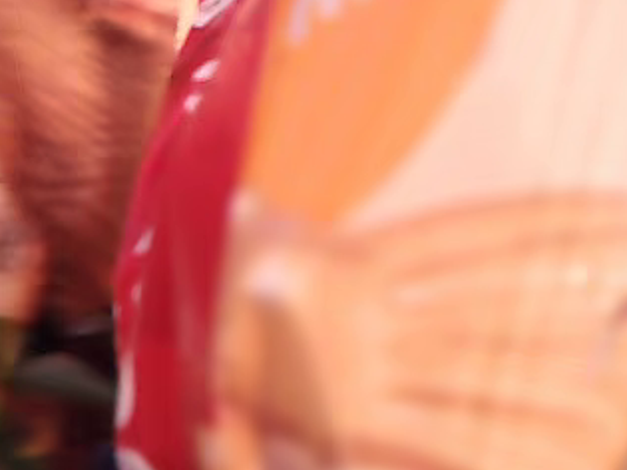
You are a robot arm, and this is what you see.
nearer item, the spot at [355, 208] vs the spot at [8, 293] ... The spot at [355, 208].
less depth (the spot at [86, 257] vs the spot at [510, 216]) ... The spot at [510, 216].
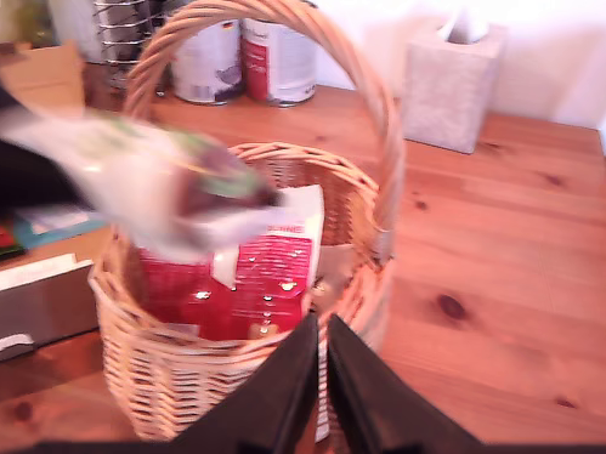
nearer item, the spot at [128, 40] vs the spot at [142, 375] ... The spot at [142, 375].
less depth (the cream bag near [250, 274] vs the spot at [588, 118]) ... The cream bag near [250, 274].
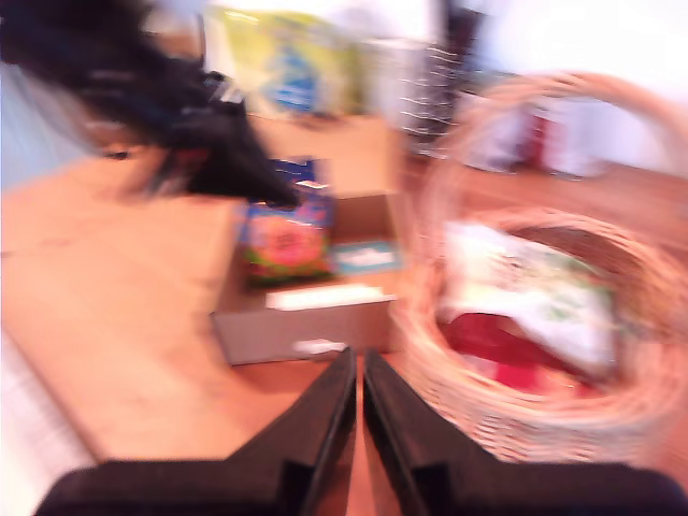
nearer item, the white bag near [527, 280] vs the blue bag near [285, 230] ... The white bag.
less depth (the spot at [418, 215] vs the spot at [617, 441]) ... The spot at [617, 441].
